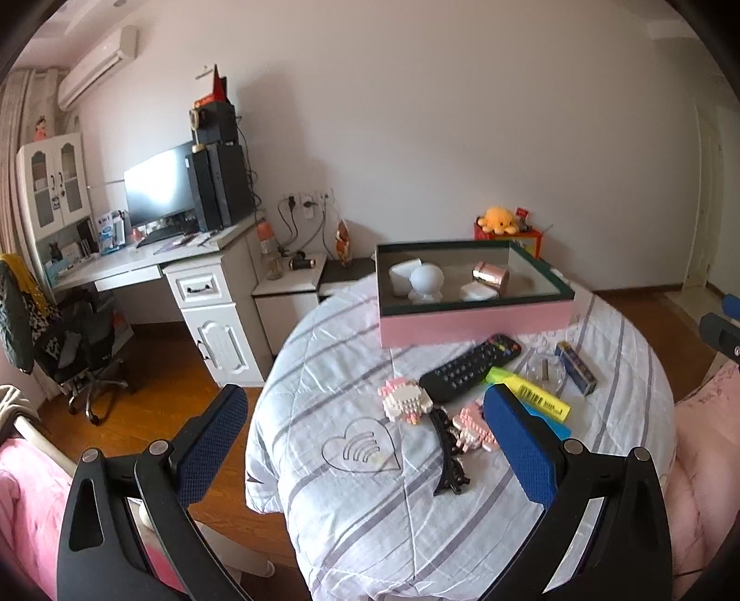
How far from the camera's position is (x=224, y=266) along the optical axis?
3.171ft

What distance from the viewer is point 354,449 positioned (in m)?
0.231

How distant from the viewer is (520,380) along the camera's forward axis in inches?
10.03

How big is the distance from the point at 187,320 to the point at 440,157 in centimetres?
140.2

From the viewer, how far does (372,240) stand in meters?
1.459

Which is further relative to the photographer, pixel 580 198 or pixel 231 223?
pixel 580 198

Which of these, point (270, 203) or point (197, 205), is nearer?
point (197, 205)

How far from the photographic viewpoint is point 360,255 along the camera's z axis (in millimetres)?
1500

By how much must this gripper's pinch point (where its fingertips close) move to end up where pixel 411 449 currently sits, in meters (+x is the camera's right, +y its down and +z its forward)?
(0.042, 0.093, 0.095)

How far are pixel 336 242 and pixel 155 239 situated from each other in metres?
1.007

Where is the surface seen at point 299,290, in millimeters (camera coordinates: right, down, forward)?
(-268, -58, 1178)

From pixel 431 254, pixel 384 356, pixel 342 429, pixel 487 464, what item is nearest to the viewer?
pixel 487 464

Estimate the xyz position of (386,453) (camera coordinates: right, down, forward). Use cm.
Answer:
(2.1, 13.0, 22.5)

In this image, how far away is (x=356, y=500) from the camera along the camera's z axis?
0.616 ft

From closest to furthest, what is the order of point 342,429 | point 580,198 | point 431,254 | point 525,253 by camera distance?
point 342,429
point 525,253
point 431,254
point 580,198

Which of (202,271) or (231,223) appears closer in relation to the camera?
(202,271)

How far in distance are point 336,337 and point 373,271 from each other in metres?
0.973

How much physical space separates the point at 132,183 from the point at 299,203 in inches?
39.91

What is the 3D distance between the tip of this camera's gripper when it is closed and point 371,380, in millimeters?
184

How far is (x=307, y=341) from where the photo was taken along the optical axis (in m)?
0.381

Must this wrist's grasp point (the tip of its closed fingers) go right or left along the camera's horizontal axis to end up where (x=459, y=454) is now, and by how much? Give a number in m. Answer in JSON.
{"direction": "right", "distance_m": 0.083}

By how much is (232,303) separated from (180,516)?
1.098m

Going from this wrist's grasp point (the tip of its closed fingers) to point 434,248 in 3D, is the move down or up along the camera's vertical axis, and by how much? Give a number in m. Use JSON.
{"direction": "up", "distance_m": 0.142}

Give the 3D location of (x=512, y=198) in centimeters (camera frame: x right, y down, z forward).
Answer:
(80.8, -57.7, 132.0)

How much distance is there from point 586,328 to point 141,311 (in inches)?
97.35

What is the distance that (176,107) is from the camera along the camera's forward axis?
3.453 feet

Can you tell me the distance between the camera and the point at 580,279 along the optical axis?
5.046 ft
